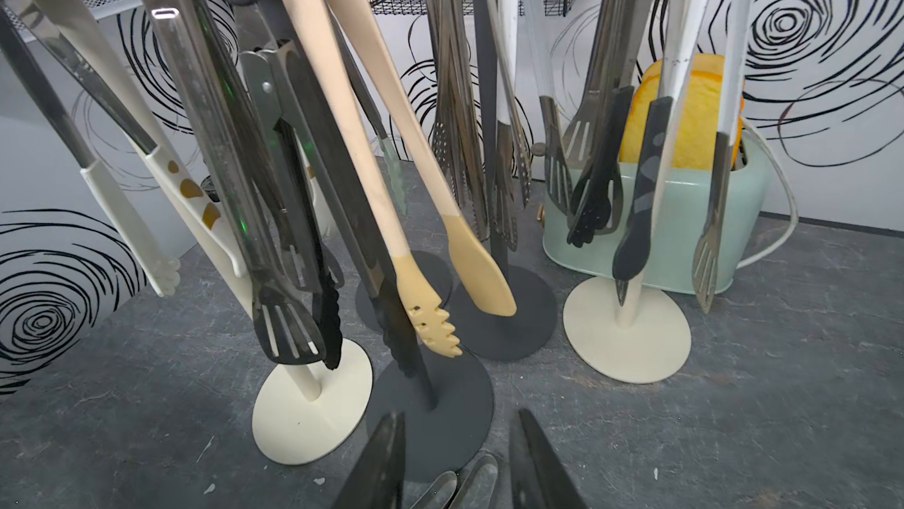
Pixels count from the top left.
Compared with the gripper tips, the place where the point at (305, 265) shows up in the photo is higher.
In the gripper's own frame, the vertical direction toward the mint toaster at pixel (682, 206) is down.
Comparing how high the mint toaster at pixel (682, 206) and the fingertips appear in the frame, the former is higher.
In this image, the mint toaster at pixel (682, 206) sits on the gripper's right.
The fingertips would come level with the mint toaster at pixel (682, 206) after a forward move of 29.7 cm.
